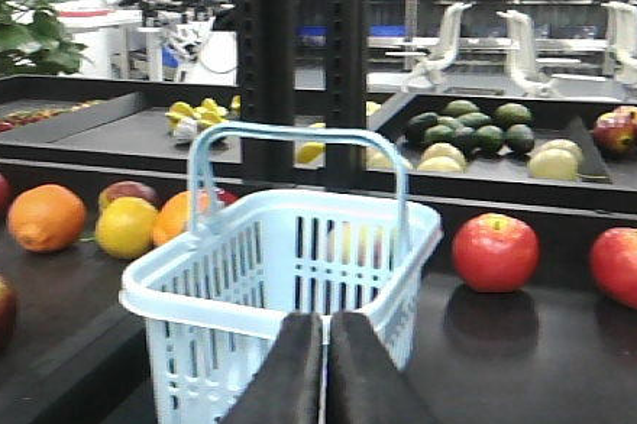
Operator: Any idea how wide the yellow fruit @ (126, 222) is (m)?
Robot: 0.070 meters
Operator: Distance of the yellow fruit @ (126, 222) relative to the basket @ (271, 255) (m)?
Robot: 0.279 meters
